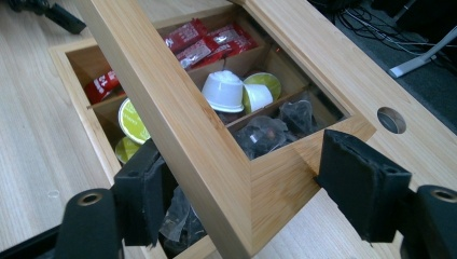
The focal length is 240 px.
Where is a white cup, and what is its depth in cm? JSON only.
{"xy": [222, 87], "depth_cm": 23.7}
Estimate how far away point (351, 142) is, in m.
0.084
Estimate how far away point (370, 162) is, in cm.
7.1
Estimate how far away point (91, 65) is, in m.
0.240
